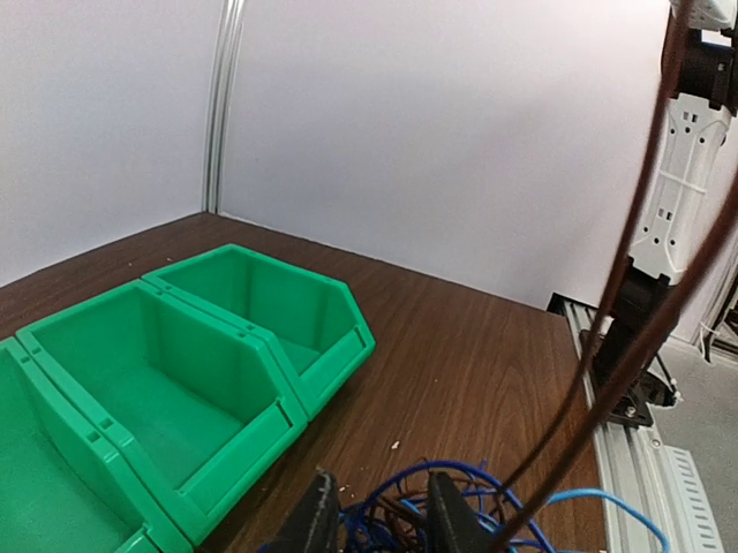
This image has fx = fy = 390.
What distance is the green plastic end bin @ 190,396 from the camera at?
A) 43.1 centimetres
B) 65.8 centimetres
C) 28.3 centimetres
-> C
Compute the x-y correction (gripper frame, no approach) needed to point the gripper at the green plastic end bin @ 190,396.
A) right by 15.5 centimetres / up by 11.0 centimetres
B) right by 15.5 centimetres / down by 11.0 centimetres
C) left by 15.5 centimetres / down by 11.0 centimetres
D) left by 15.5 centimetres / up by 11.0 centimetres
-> C
